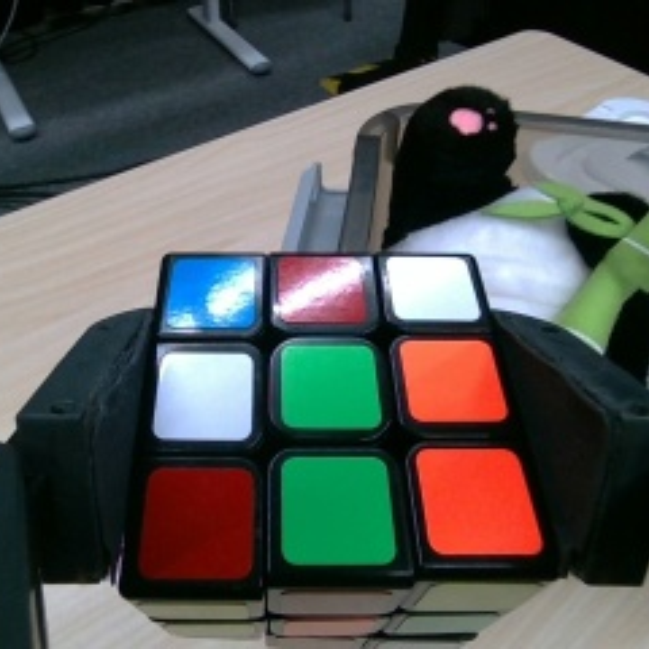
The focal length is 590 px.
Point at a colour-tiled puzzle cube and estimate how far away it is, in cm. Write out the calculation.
Location: (328, 420)
Endpoints: (139, 450), (528, 450)
Apparent span = 528 - 139 = 389 px
Real span ~ 5.6 cm
Distance from the camera = focal length * real span / apparent span = 590 * 5.6 / 389 = 8.5 cm
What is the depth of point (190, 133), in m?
1.63
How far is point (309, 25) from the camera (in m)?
2.10
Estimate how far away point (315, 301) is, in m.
0.10
